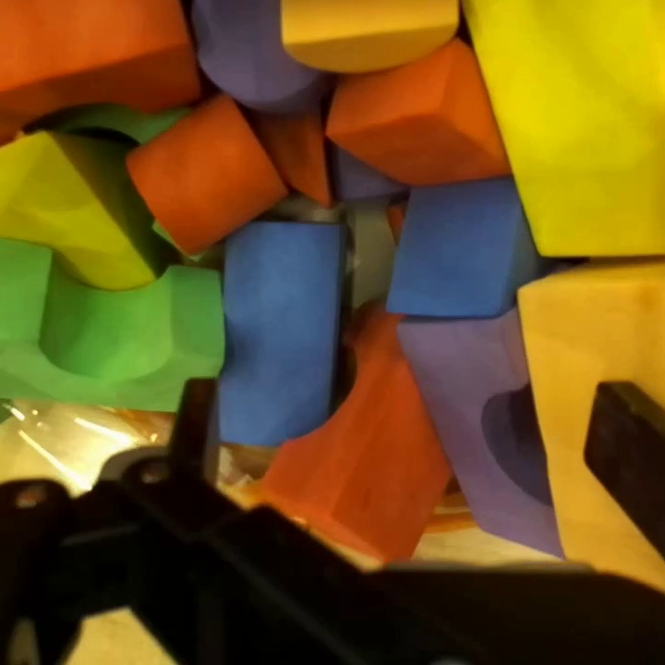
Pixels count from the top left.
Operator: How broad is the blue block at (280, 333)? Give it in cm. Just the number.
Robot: 3.4
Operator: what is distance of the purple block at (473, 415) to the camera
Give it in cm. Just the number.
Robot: 18.8
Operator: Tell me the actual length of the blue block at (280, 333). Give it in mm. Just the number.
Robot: 67
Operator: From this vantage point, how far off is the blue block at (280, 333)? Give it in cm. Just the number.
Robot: 20.3
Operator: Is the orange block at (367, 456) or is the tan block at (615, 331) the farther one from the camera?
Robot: orange block
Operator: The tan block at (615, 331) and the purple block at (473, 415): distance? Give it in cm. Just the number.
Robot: 4.8
